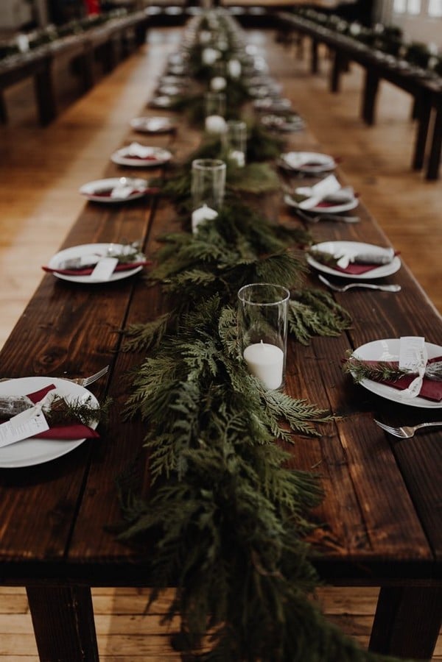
What's the camera depth reading for the red cloth napkin @ x=90, y=269?
a. 148 cm b. 87 cm c. 253 cm d. 51 cm
c
What is the depth value of the silver fork @ x=359, y=285?
a. 61 cm b. 122 cm c. 246 cm d. 495 cm
c
Determine the distance from the red cloth napkin @ x=90, y=269 to point x=88, y=406.
a. 127 cm b. 66 cm c. 243 cm d. 467 cm
b
